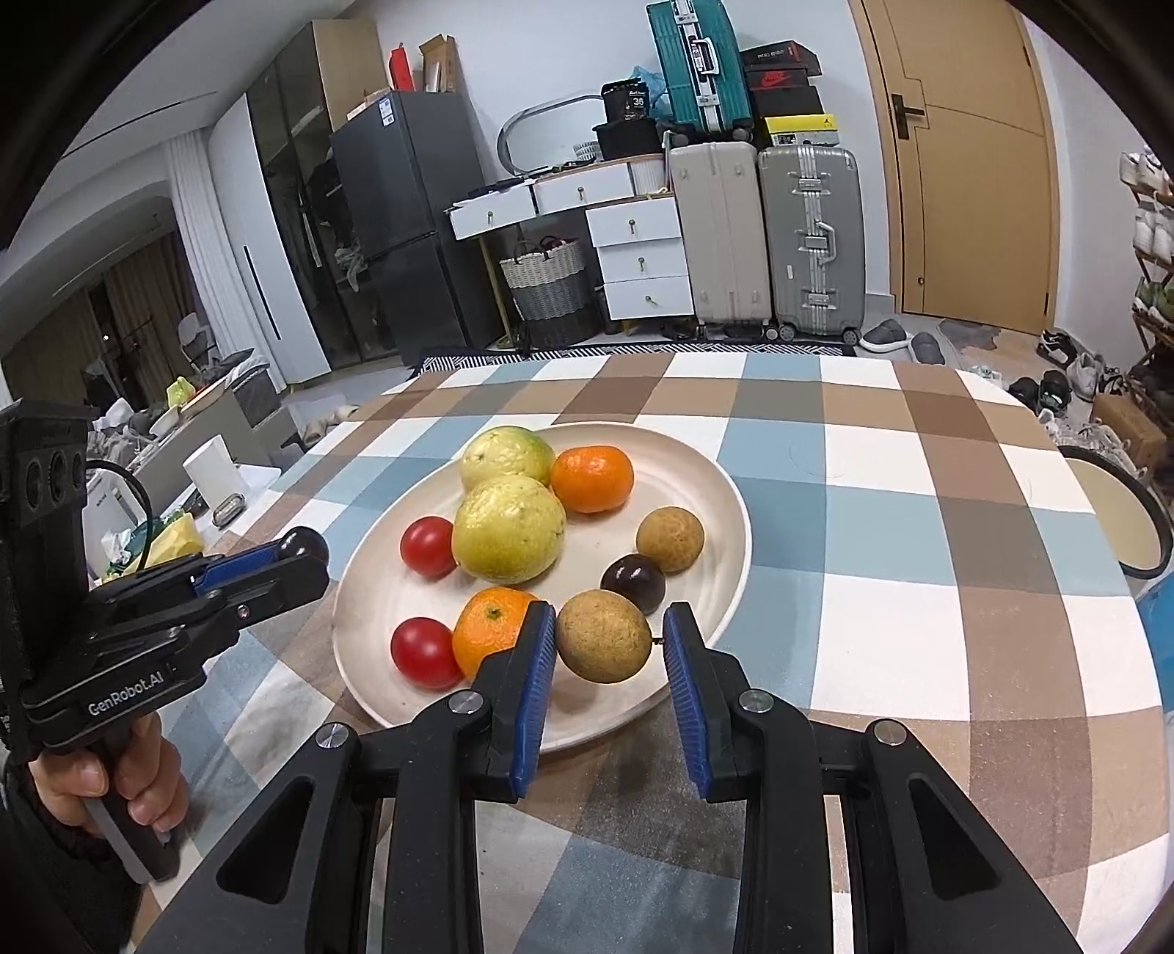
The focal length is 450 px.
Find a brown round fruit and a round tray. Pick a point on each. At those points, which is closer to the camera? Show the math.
Brown round fruit: pixel (670, 534), depth ≈ 18.6 cm
Round tray: pixel (381, 591), depth ≈ 21.7 cm
Depths: 18.6 < 21.7
Closer: brown round fruit
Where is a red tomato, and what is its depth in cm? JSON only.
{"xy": [422, 643], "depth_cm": 16.1}
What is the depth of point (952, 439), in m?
0.234
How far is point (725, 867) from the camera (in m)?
0.103
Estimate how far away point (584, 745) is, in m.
0.149
